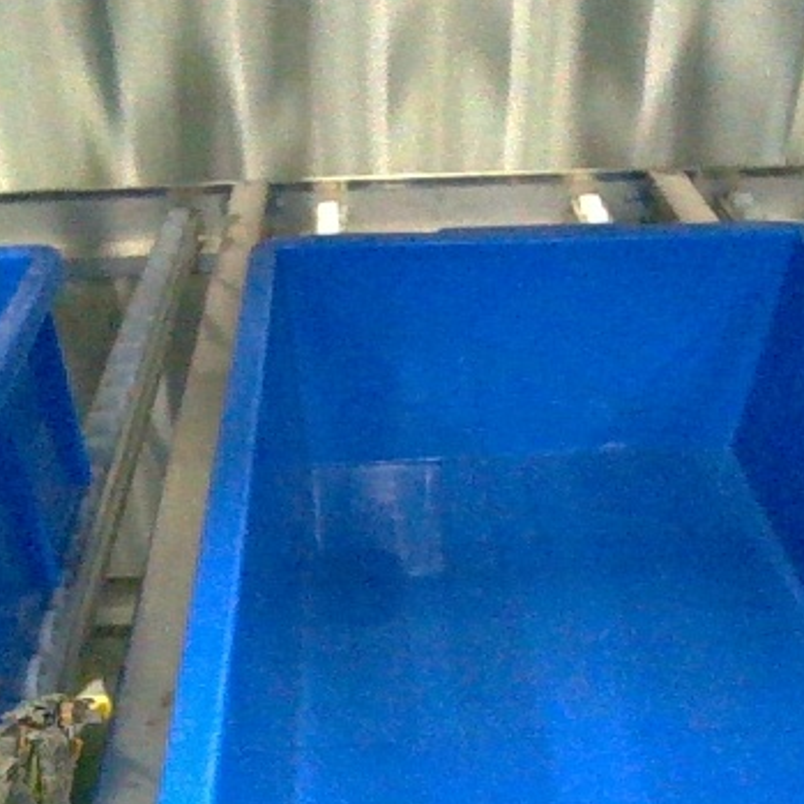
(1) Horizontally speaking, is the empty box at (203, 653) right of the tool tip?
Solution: No.
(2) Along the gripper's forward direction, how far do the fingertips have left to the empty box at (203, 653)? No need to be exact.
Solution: 8 in.
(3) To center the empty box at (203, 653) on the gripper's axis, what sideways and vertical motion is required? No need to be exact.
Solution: Left: 3 in and down: 6 in.
